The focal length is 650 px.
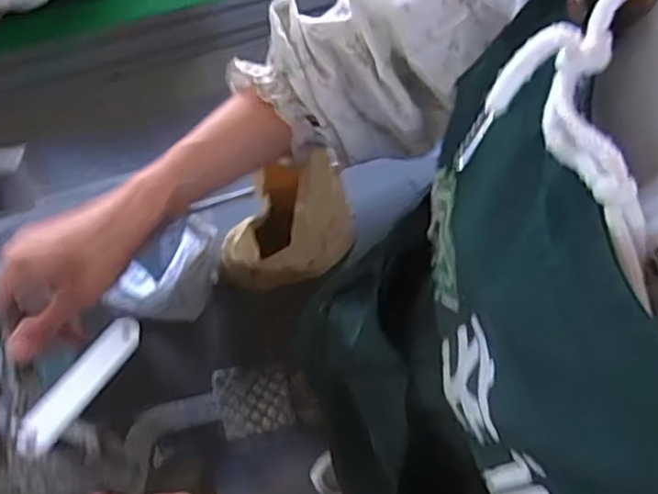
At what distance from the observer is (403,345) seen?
485 mm

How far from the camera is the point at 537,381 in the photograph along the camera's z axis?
26.8cm

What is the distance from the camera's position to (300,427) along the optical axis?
51.26 inches

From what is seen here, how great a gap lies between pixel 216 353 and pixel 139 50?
0.983m

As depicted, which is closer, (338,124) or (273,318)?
(338,124)

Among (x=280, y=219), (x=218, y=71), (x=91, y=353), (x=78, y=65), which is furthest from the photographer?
(x=280, y=219)

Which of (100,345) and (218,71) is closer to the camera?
(100,345)

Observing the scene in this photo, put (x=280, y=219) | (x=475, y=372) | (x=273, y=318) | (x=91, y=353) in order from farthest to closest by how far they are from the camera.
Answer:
(x=273, y=318) → (x=280, y=219) → (x=91, y=353) → (x=475, y=372)

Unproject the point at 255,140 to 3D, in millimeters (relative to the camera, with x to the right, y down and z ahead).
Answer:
(-46, -67, 409)

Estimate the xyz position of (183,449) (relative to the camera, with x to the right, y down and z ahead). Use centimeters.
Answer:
(-26.9, 37.3, 119.2)

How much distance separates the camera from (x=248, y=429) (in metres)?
1.250

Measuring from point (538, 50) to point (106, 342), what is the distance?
0.938 ft

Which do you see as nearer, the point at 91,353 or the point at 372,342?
the point at 91,353

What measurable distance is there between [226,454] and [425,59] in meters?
1.023

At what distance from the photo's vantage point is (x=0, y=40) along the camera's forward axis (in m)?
0.663

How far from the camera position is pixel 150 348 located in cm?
150.6

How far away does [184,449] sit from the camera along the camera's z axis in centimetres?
119.4

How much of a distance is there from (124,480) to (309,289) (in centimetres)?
68.6

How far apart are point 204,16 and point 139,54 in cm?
9.2

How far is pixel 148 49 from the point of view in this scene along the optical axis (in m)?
0.755

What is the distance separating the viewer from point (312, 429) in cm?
131.2

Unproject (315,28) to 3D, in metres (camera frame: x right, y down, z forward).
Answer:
(-0.009, -0.133, 0.399)

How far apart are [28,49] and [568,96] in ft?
2.090
